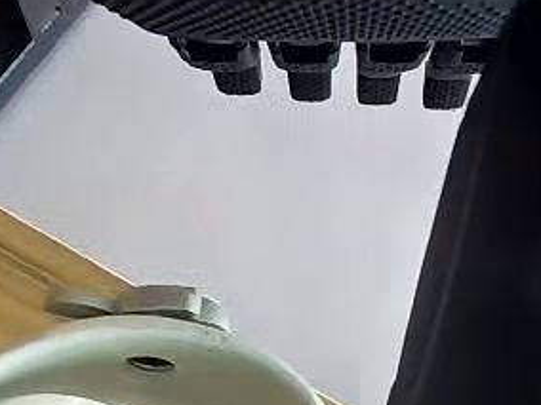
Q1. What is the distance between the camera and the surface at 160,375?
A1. That's 12.7 centimetres.

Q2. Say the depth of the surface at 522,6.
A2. 4.4 centimetres.

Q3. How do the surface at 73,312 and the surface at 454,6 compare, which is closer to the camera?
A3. The surface at 454,6 is the nearer one.

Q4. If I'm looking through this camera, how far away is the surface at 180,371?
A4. About 12.5 centimetres from the camera.

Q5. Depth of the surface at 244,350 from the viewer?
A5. Around 12.0 centimetres.

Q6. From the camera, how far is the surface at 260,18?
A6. Looks like 6.0 centimetres.

